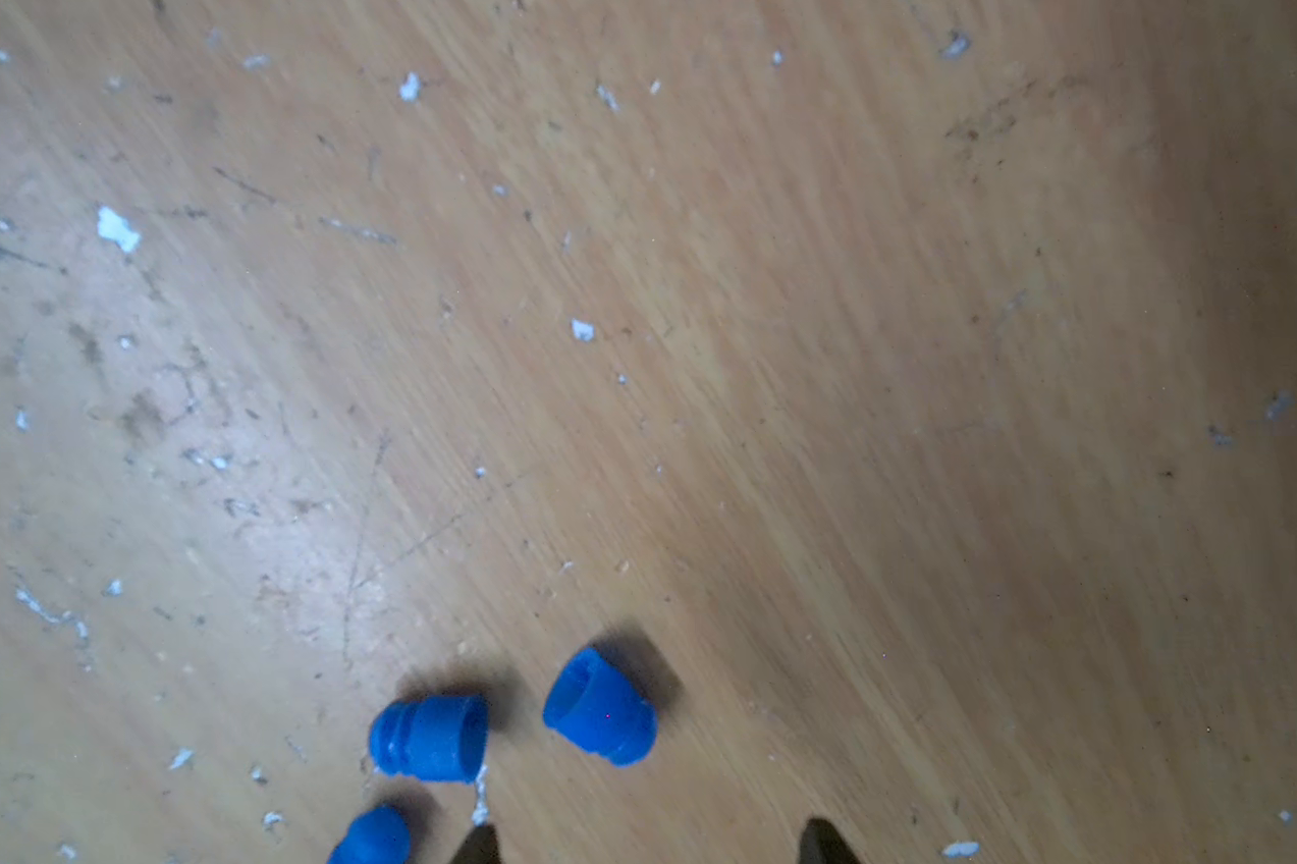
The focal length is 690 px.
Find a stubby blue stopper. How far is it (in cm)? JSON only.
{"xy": [427, 738], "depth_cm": 13.1}
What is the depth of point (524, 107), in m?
0.117
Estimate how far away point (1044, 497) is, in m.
0.134
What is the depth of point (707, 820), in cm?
15.1
